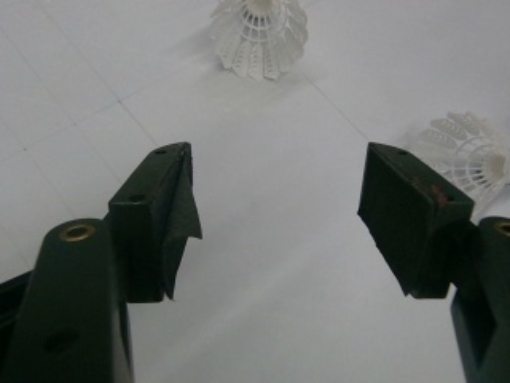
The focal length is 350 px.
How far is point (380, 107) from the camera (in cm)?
25.9
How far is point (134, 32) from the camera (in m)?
0.241
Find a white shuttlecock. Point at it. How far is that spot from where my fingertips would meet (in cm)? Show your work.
Where the fingertips would meet: pixel (277, 176), depth ~ 10.8 cm
White shuttlecock: pixel (260, 34), depth ~ 25.7 cm
Ahead = object depth - fingertip depth = 25.7 - 10.8 = 14.9 cm
Right of the fingertips ~ -0.6 cm
Down from the fingertips ~ -11.3 cm
Straight-line distance = sqrt(ahead**2 + right**2 + down**2) = sqrt(14.9**2 + (-0.6)**2 + (-11.3)**2) = 18.7 cm
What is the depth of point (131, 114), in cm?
21.6
